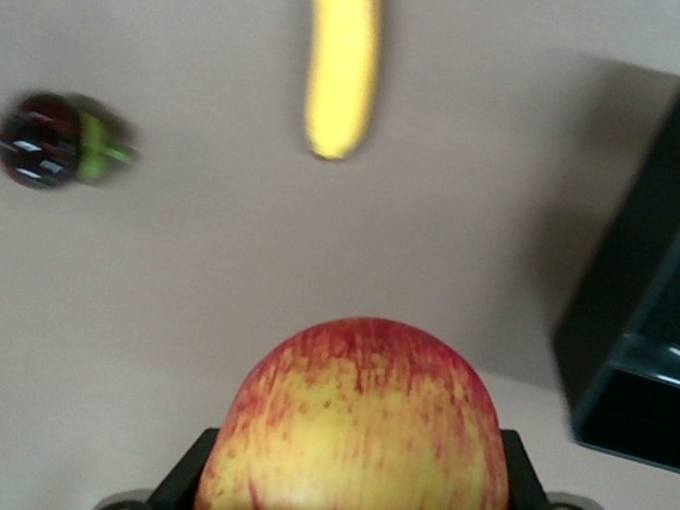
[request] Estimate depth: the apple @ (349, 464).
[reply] That's 10.4 centimeters.
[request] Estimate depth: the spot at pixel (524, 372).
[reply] That's 46.4 centimeters.
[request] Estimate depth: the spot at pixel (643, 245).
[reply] That's 34.5 centimeters.
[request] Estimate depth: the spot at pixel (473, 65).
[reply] That's 37.2 centimeters.
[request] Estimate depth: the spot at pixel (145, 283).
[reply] That's 46.0 centimeters.
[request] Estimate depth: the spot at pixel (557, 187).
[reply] That's 39.9 centimeters.
